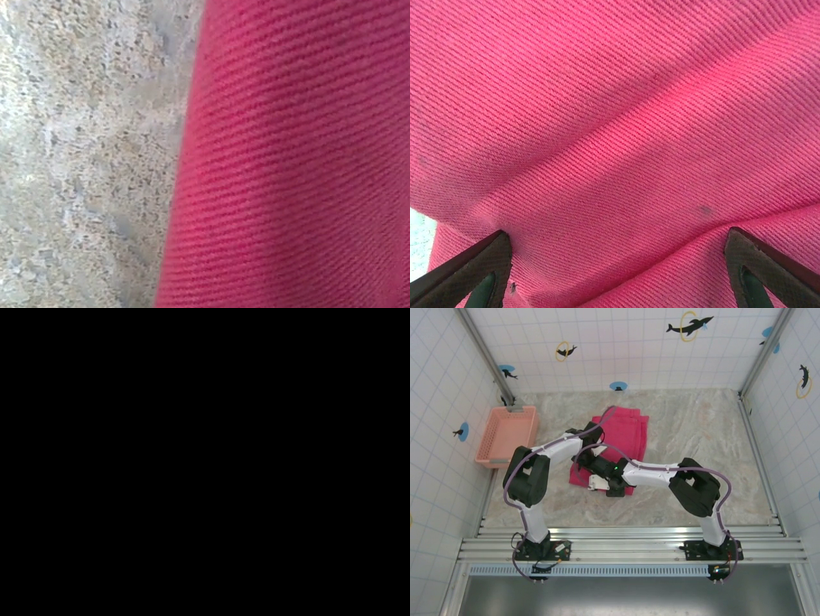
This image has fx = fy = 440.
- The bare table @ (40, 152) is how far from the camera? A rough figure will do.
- 0.09 meters
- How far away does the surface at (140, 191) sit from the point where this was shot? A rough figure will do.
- 0.09 meters
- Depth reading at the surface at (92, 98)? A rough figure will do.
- 0.09 meters
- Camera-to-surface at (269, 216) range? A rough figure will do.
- 0.07 meters
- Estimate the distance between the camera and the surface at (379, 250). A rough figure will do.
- 0.08 meters
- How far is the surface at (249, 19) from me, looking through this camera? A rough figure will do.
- 0.07 meters
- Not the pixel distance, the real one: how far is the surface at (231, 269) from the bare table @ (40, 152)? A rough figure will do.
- 0.04 meters
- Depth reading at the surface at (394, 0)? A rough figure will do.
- 0.06 meters
